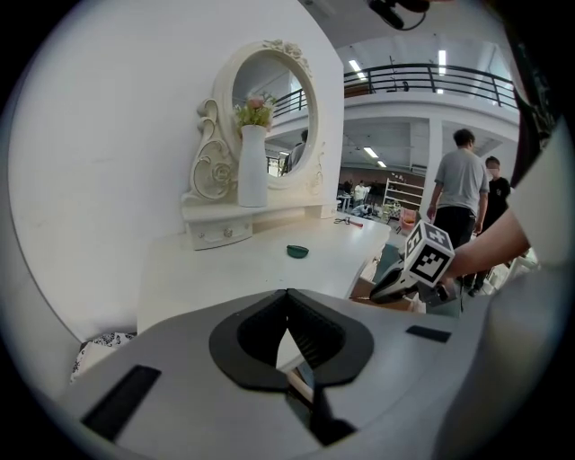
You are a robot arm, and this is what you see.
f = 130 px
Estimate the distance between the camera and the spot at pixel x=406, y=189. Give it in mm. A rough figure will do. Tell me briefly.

Around 4064 mm.

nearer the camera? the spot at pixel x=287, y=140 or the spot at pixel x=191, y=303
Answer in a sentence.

The spot at pixel x=191, y=303 is nearer the lens.

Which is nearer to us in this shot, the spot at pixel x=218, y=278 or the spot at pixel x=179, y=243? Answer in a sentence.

The spot at pixel x=218, y=278 is the nearer one.

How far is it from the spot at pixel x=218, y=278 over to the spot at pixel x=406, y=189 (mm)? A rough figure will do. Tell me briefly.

~6225 mm

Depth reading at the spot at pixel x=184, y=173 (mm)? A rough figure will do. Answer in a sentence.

It's 337 mm away.

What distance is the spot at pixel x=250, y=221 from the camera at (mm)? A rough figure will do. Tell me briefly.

391 mm, roughly.

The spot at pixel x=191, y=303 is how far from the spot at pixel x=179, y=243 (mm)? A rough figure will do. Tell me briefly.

Approximately 238 mm.

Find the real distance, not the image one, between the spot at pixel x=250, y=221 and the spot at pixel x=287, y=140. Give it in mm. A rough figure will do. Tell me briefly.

Around 4106 mm.

